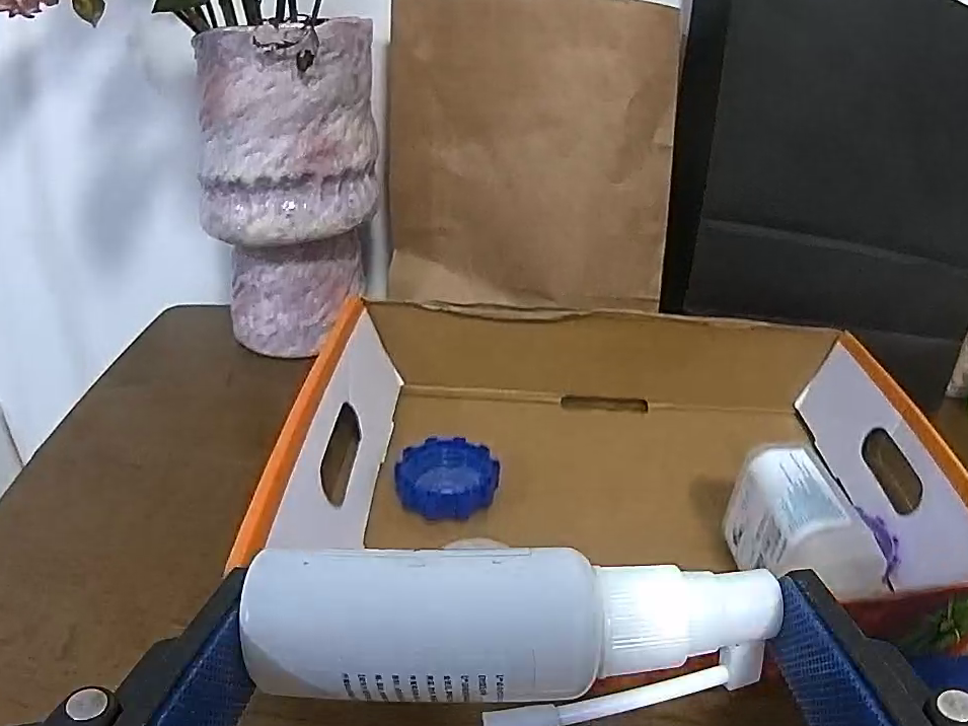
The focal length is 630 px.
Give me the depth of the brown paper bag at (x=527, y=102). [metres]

0.389

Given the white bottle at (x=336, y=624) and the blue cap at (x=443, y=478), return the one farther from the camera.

blue cap

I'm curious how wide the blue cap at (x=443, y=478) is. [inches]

2.1

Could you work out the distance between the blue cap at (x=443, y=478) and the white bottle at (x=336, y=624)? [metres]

0.219

